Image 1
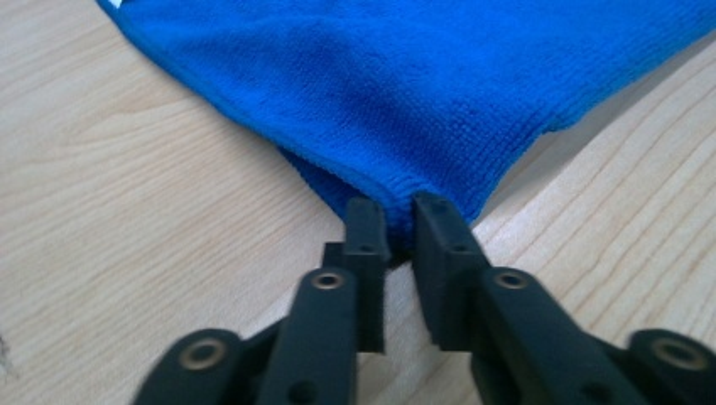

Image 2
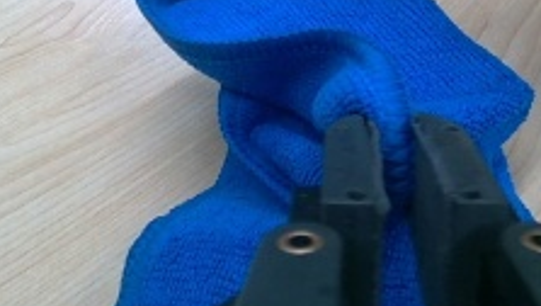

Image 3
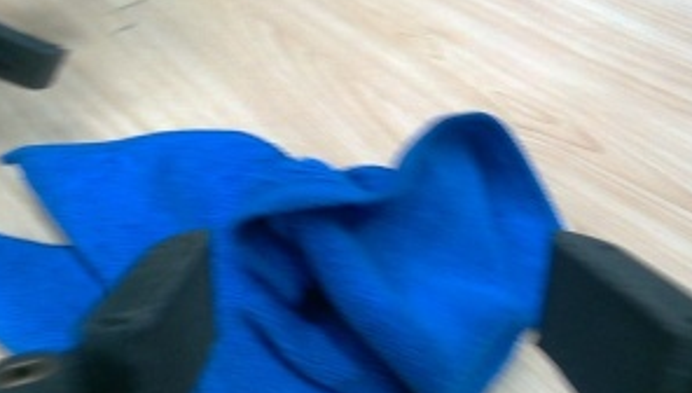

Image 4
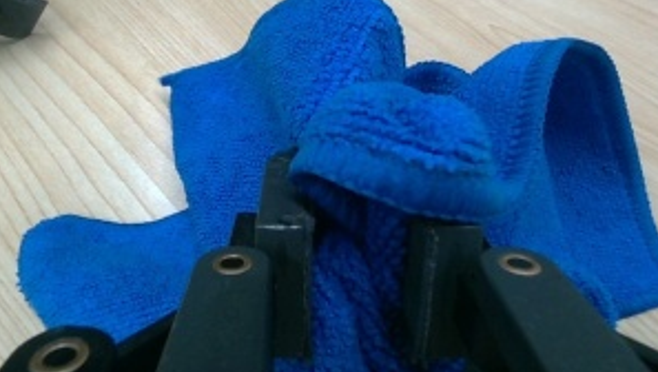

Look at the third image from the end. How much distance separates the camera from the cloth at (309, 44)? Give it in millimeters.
~127 millimeters
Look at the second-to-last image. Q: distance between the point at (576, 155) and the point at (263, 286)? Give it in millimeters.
~164 millimeters
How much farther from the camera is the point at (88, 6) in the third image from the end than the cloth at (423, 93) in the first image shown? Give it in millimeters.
131 millimeters
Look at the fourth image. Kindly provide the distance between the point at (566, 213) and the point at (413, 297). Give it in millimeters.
~108 millimeters
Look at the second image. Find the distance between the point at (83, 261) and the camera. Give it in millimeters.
~175 millimeters
